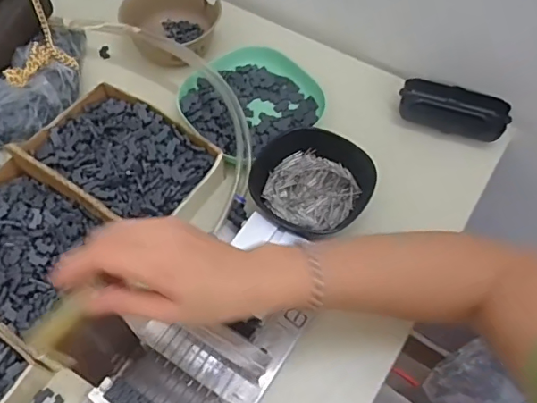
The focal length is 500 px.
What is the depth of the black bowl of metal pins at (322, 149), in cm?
48.7
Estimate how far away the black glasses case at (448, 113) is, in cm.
54.7
